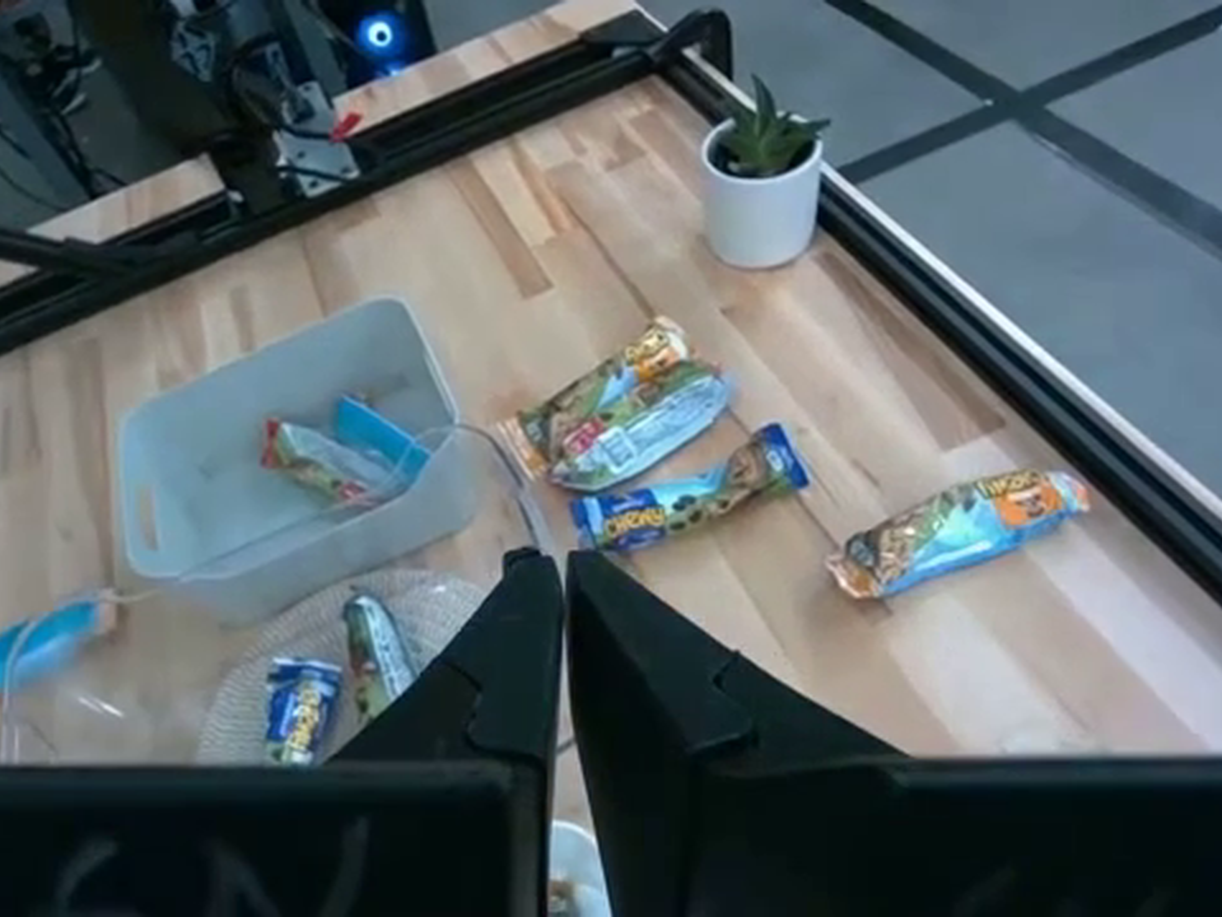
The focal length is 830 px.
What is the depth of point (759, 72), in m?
2.17
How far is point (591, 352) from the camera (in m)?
0.56
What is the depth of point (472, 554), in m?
0.49
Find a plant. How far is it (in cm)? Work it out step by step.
Position in the image: (770, 138)
Edge pixels: (733, 119), (801, 160)
Span in the image = sqrt((801 - 733)^2 + (160 - 119)^2) = 79 px
Physical span ≈ 5.1 cm
Distance from the camera = focal length * physical span / span in the image = 830 * 5.1 / 79 = 53.6 cm
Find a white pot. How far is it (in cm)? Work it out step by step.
Position in the image: (759, 207)
Edge pixels: (706, 194), (818, 194)
Span in the image = 818 - 706 = 112 px
Physical span ≈ 7.1 cm
Distance from the camera = focal length * physical span / span in the image = 830 * 7.1 / 112 = 52.6 cm
